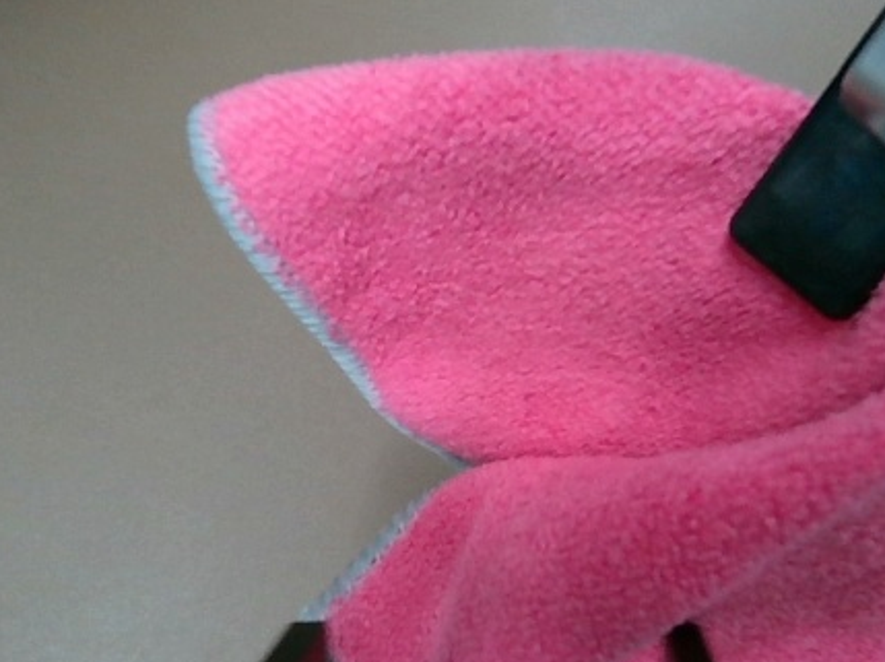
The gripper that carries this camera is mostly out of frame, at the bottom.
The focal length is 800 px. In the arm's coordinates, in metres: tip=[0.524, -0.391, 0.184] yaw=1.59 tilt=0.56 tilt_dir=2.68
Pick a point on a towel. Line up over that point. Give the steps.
Towel: at (492, 227)
Spot straight below the gripper: (496, 657)
Gap right in the image ≈ -0.014 m
Gap up in the image ≈ 0.068 m
Image right, in the arm's axes = (cos(yaw), sin(yaw)) = (cos(1.59), sin(1.59)) = (-0.019, 1.000)
Image up, in the arm's axes = (-sin(yaw), cos(yaw)) = (-1.000, -0.019)
Move = gap right * image right + gap up * image up = -0.014 * (-0.019, 1.000) + 0.068 * (-1.000, -0.019) = (-0.068, -0.015) m
Goal = tip + move = (0.524, -0.391) + (-0.068, -0.015) = (0.456, -0.406) m
Length of the move = sqrt((-0.068)^2 + (-0.015)^2) = 0.070 m
Already lined up (within 0.02 m)? 0.070 >= 0.02, so no
